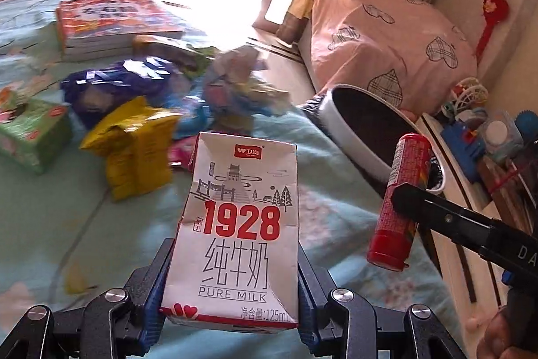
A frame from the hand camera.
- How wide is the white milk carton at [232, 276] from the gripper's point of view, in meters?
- ~0.045 meters
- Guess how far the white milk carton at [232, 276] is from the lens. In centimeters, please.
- ~8.9 centimeters
